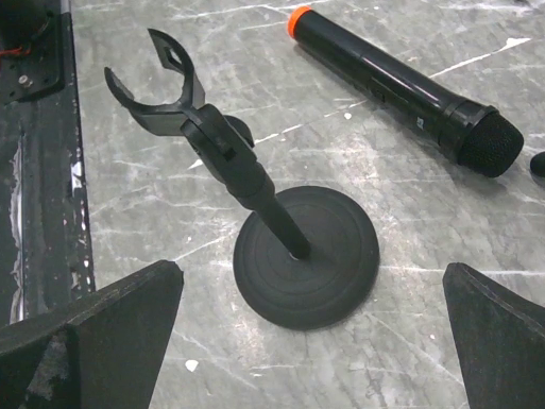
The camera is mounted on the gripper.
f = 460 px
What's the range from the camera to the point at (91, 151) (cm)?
Around 47.8 cm

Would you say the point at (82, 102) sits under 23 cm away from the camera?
No

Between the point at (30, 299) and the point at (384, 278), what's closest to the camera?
The point at (384, 278)

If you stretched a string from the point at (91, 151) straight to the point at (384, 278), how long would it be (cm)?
Around 31.4 cm

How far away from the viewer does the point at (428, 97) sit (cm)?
Around 34.9 cm

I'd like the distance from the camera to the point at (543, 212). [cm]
Around 32.4 cm

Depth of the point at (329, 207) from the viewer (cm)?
Around 36.5 cm

